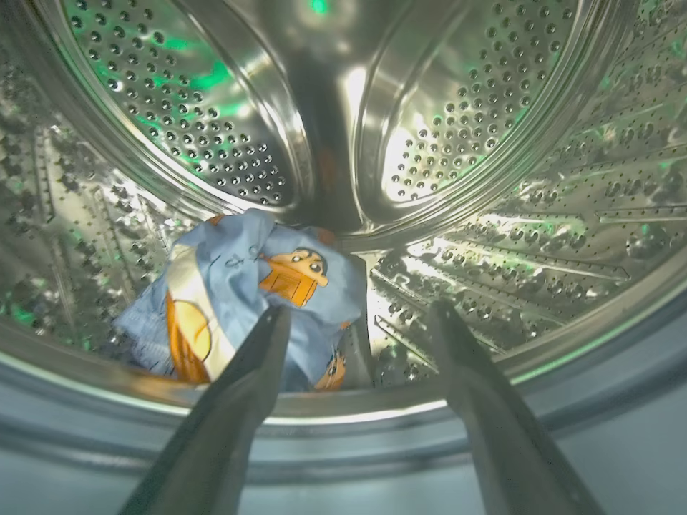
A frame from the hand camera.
Tell me how far into the scene pixel <445, 467> sits, measured from the camera.
Answer:
Approx. 150 millimetres
does the camera sit more than 390 millimetres from pixel <323, 447>
Return a boolean.
Answer:
False
What's the distance from my viewpoint to pixel <118, 476>?
Answer:
Approx. 144 millimetres
Please compute the straight-line distance between pixel <147, 385> and pixel <404, 432>.
Answer:
Approx. 124 millimetres
Given pixel <670, 440> and pixel <147, 385>, return the one farther from the camera.
Answer:
Pixel <147, 385>
